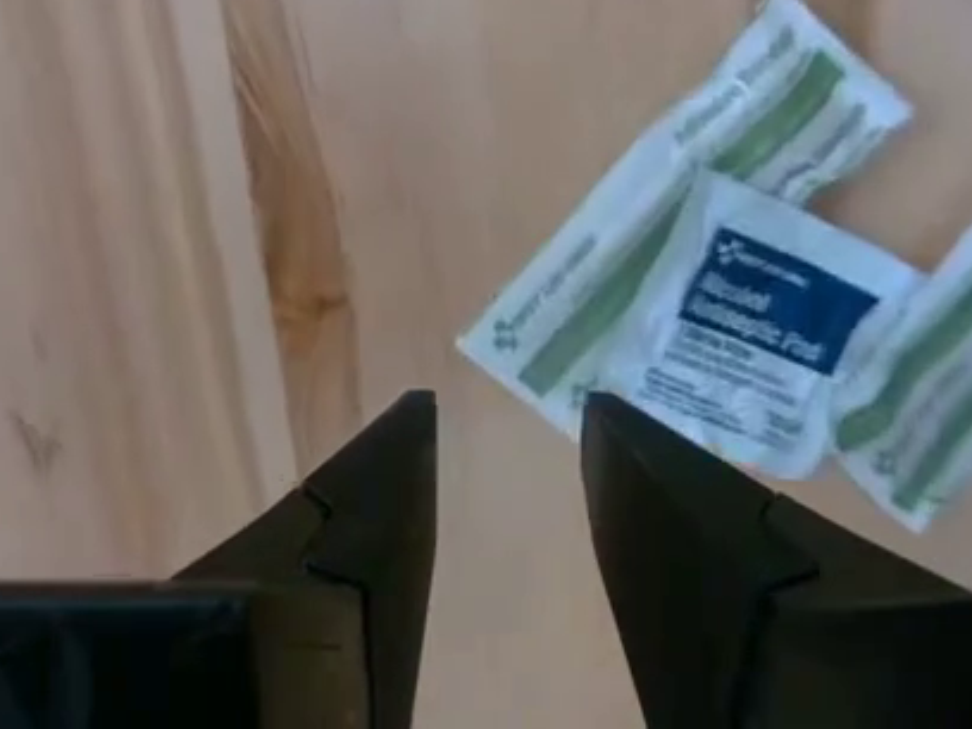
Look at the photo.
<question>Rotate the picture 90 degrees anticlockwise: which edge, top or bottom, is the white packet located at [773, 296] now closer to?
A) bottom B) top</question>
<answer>B</answer>
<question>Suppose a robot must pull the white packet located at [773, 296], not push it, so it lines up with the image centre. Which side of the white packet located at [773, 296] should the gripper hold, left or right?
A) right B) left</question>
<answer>B</answer>
